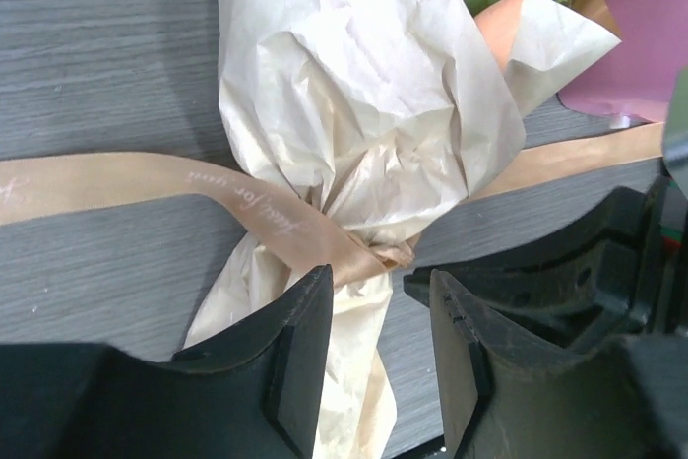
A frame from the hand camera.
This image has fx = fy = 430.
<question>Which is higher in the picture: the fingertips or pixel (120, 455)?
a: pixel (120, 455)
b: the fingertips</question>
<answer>b: the fingertips</answer>
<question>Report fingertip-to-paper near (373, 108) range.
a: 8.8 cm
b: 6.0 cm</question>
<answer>b: 6.0 cm</answer>
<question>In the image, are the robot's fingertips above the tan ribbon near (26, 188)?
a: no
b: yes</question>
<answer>a: no</answer>
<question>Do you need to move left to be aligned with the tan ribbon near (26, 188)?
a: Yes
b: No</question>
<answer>a: Yes</answer>
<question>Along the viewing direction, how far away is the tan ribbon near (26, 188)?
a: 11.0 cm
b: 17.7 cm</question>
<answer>b: 17.7 cm</answer>
